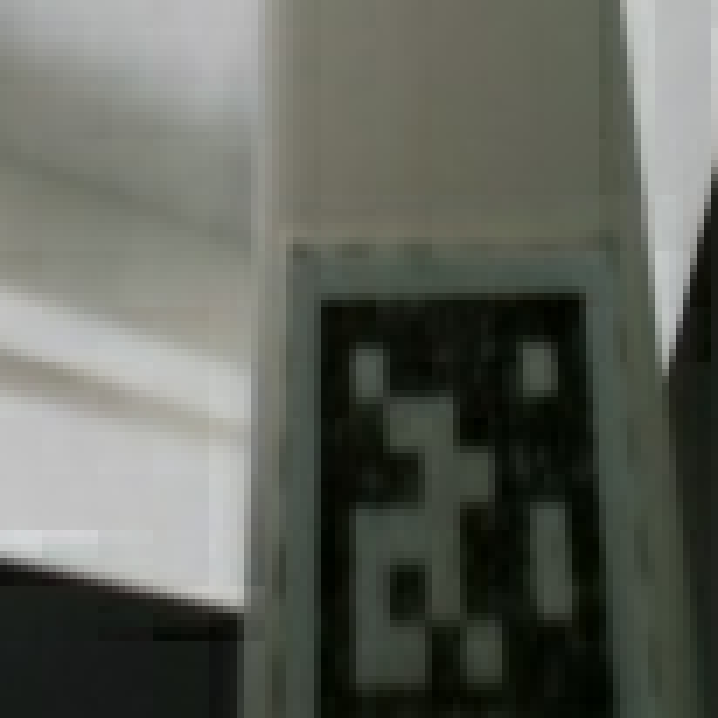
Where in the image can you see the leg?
(463, 156)

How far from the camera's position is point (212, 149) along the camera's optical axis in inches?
8.21

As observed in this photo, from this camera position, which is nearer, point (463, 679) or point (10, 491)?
point (463, 679)

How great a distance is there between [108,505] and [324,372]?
0.13m

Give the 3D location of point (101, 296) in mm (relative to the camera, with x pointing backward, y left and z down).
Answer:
(-196, 46, -6)

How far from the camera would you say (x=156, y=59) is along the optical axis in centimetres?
20.2

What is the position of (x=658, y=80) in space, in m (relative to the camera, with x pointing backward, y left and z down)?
(-0.178, -0.049, -0.026)

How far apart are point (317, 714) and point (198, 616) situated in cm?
17.6

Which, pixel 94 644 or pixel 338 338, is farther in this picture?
pixel 94 644

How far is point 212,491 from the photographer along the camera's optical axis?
0.660 ft

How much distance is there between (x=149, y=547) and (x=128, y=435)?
0.01 metres

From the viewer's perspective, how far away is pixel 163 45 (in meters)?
0.20

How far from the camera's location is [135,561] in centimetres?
20.5

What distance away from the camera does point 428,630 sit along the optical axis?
73mm

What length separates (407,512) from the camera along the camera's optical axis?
0.07 m

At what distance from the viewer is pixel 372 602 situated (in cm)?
7.4
